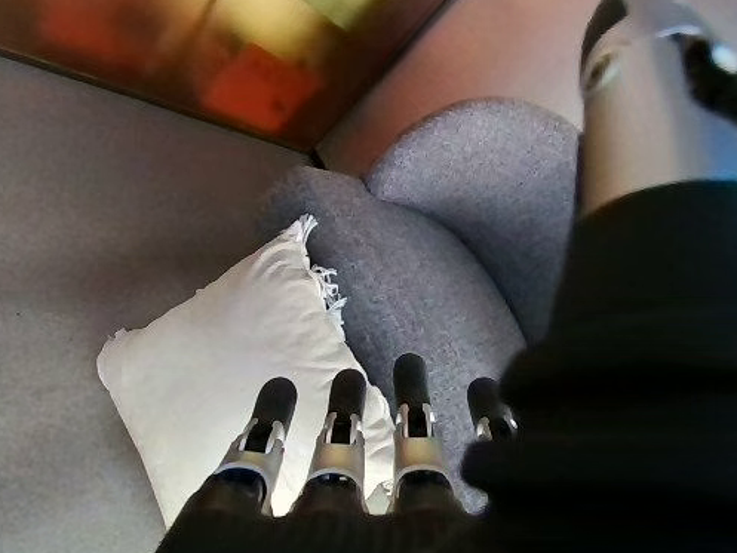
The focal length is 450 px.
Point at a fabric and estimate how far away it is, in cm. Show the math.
Pixel: (183, 378)
Opposite edges: (132, 437), (343, 342)
Size in the image = √((343 − 132)² + (437 − 342)²) = 231 px
True size ≈ 30.8 cm
Distance from the camera = focal length × true size ÷ size in the image = 450 × 30.8 ÷ 231 = 60.0 cm
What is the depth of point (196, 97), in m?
1.202
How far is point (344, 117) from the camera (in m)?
1.539
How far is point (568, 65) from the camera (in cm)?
115.9
